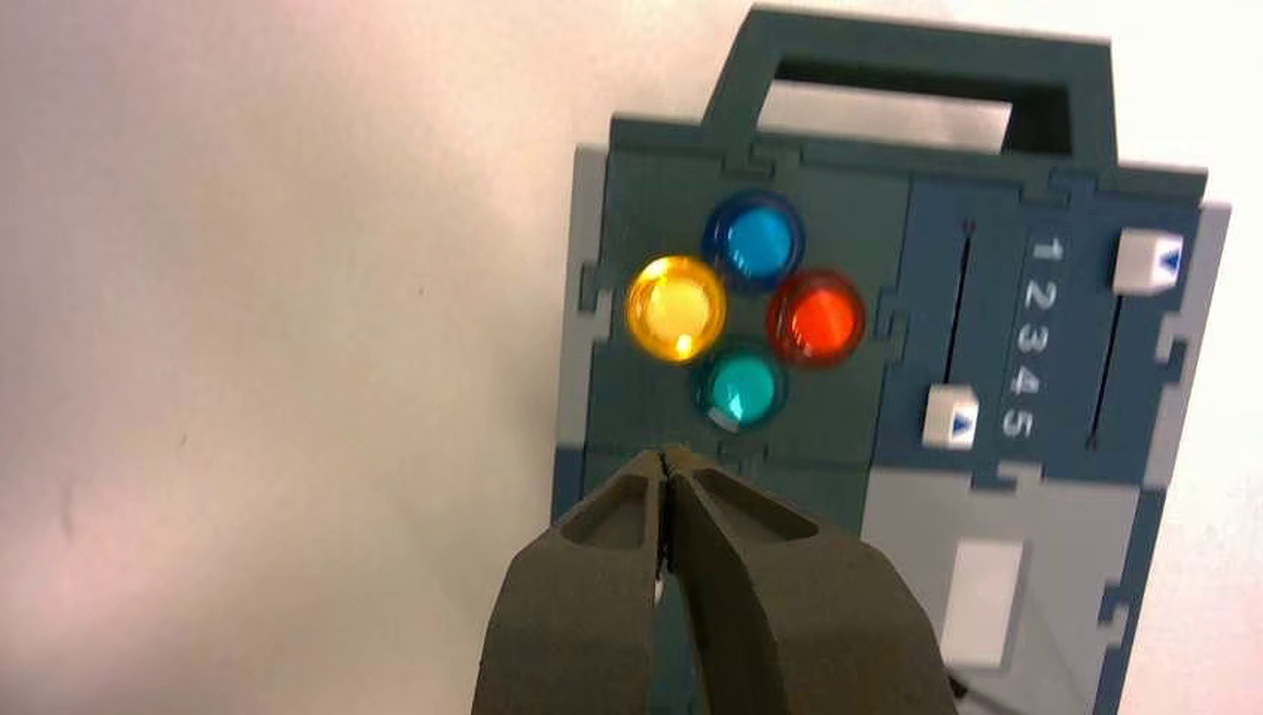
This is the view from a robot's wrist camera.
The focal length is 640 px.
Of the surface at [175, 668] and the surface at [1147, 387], the surface at [1147, 387] is higher.
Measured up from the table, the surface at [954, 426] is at 101 mm.
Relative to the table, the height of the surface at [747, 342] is 87 mm.
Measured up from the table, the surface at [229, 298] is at 0 mm.
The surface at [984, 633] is 86 mm above the table.
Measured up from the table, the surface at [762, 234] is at 95 mm.
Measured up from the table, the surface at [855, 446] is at 87 mm.
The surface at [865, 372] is 87 mm above the table.
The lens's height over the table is 296 mm.
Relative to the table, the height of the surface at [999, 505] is 87 mm.
